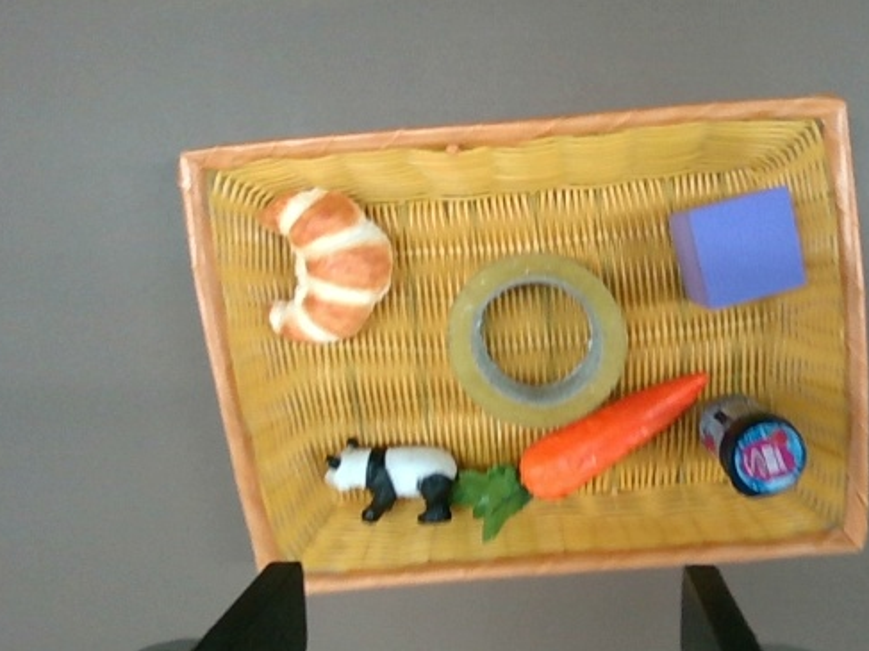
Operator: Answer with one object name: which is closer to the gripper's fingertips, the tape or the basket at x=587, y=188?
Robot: the tape
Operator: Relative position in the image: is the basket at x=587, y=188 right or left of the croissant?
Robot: right
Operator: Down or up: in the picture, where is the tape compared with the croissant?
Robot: down
